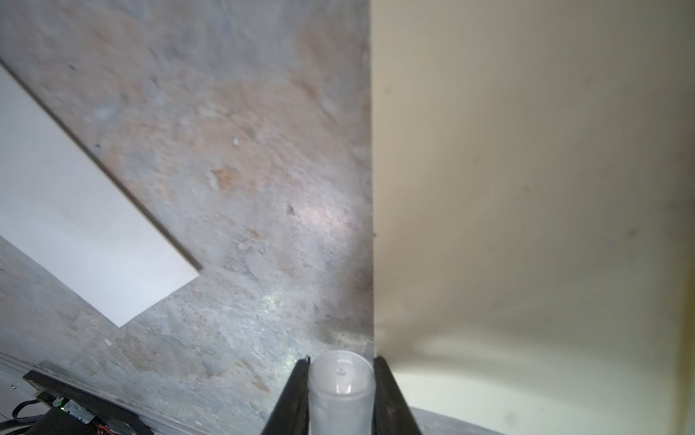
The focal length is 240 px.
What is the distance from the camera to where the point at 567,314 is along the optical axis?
0.060 m

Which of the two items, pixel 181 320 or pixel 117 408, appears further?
pixel 117 408

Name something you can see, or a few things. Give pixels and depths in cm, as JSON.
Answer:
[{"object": "translucent cap", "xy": [341, 380], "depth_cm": 7.8}]

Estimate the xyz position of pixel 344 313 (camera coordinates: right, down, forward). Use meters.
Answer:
(0.003, 0.027, 0.089)

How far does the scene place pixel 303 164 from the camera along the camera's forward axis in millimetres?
64

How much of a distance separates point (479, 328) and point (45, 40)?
0.143 metres

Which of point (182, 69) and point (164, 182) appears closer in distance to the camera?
point (182, 69)

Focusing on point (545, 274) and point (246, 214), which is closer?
point (545, 274)

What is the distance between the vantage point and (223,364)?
0.144 meters

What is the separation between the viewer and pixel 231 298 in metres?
0.106

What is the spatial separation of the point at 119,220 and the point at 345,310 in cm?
9.8

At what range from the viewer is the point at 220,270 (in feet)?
0.321

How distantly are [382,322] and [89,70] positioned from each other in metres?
0.111

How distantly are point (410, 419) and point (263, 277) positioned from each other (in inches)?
2.47

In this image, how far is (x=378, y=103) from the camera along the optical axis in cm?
5.0

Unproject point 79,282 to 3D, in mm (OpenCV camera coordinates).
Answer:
(-148, 25, 141)

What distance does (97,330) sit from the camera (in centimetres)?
17.9

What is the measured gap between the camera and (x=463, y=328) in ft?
0.239
